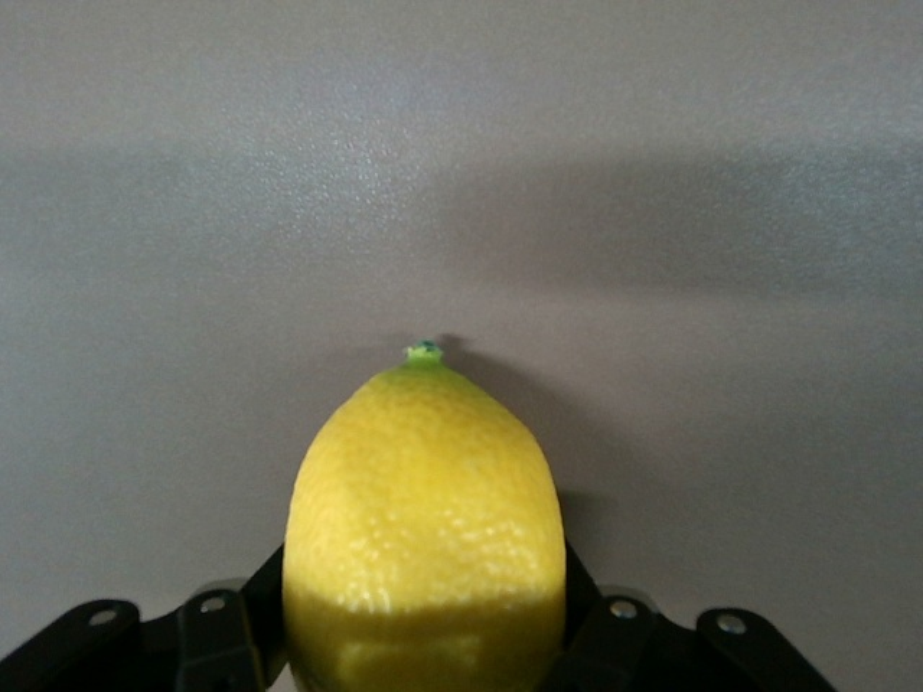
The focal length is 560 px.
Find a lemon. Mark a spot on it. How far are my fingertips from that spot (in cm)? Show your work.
Where the fingertips would meet: pixel (430, 563), depth ≈ 16.4 cm
Lemon: pixel (424, 562), depth ≈ 10.0 cm
Forward = object depth - fingertip depth = 10.0 - 16.4 = -6.4 cm
Right of the fingertips ≈ 0.3 cm
Down from the fingertips ≈ -2.5 cm
Straight-line distance = sqrt(forward^2 + right^2 + down^2) = sqrt((-6.4)^2 + 0.3^2 + (-2.5)^2) = 6.9 cm
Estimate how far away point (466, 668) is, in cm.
9.9
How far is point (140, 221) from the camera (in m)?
0.15
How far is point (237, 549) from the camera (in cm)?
17.5
